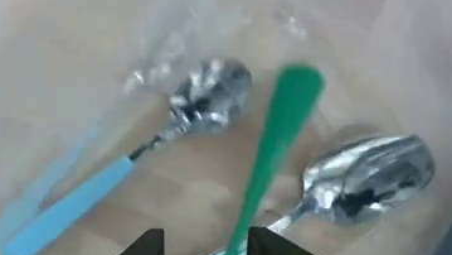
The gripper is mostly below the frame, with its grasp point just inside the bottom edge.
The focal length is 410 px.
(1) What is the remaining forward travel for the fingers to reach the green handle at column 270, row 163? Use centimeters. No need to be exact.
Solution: 11 centimeters
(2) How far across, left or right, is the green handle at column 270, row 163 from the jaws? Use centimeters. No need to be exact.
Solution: right 4 centimeters
